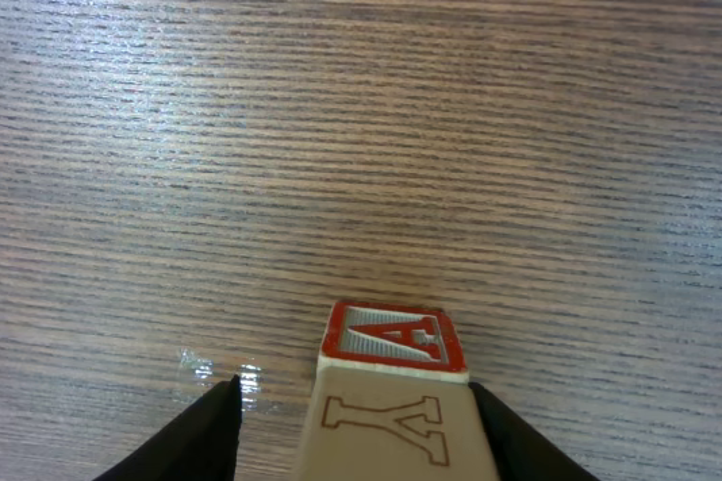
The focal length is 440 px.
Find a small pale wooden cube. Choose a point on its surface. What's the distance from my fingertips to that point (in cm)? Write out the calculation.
Where the fingertips would meet: at (349, 402), depth ≈ 9.5 cm
Small pale wooden cube: at (395, 434), depth ≈ 7.0 cm
Ahead = object depth - fingertip depth = 7.0 - 9.5 = -2.5 cm
Right of the fingertips ≈ 0.7 cm
Down from the fingertips ≈ -0.4 cm
Distance = √(ahead² + right² + down²) = √((-2.5)² + 0.7² + (-0.4)²) = 2.6 cm
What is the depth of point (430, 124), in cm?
10.2
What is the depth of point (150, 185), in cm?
11.2
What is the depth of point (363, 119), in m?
0.10
